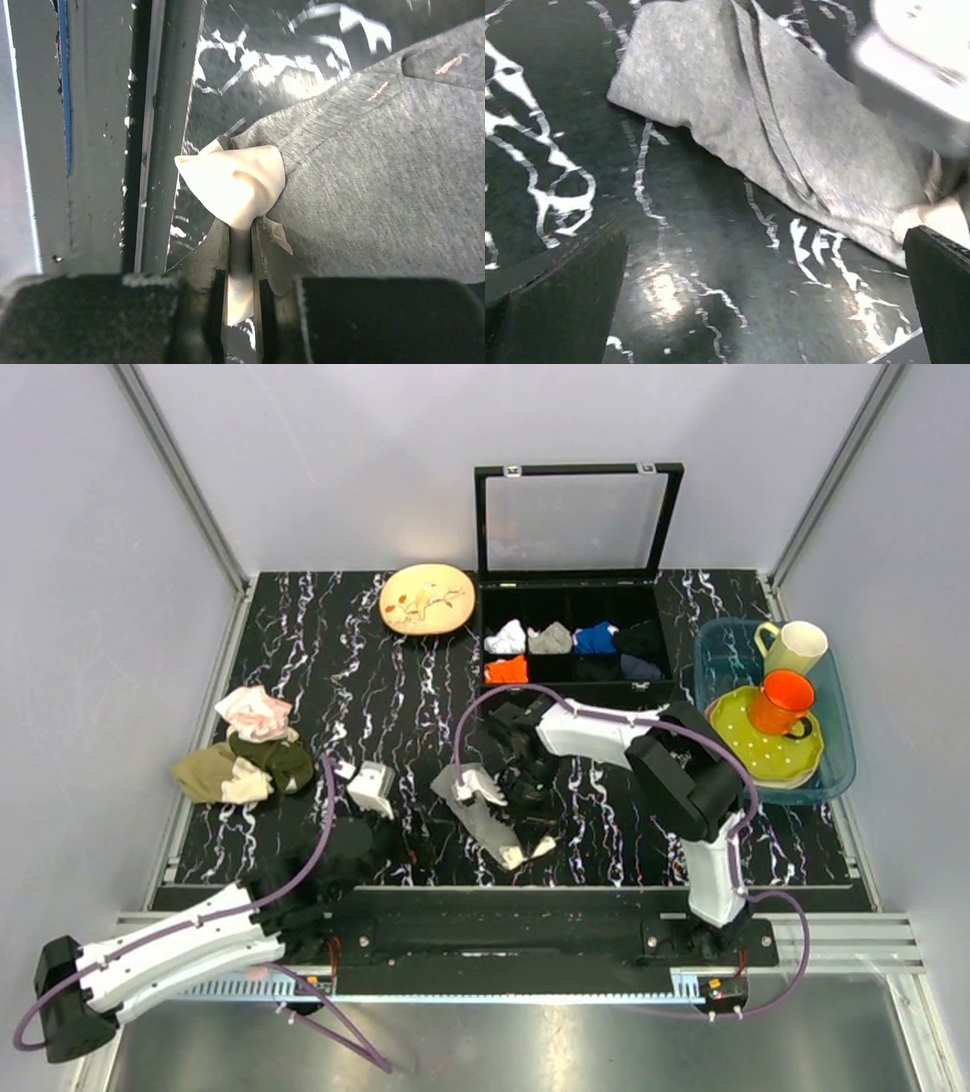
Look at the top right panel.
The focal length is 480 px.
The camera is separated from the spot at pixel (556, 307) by 10 centimetres.
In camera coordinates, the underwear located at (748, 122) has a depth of 25 centimetres.
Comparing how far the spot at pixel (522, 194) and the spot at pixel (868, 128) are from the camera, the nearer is the spot at pixel (522, 194).
